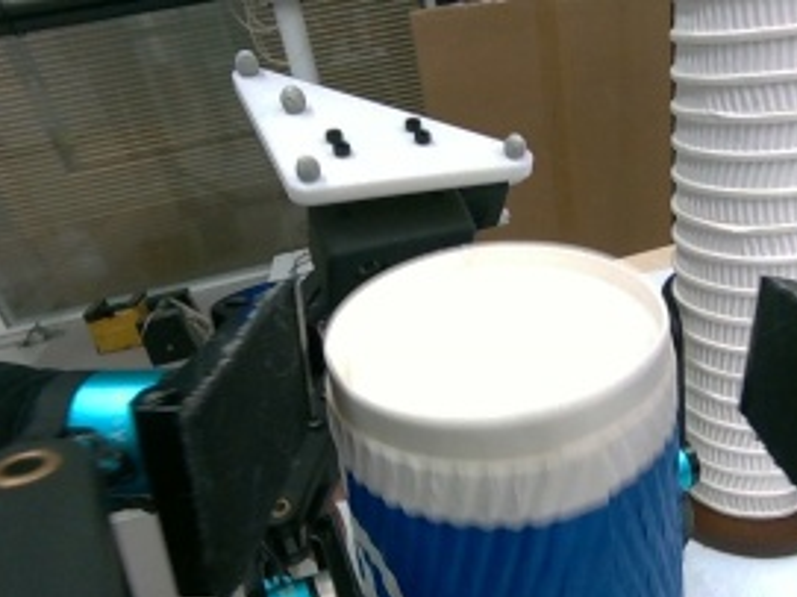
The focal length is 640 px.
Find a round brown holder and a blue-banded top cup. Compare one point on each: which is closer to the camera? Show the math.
Round brown holder: at (789, 536), depth ≈ 32.5 cm
Blue-banded top cup: at (501, 360), depth ≈ 8.8 cm
Comparison: 8.8 < 32.5
Closer to the camera: blue-banded top cup
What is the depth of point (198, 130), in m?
2.33
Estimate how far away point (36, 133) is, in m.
2.20
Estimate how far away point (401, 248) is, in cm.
16.1
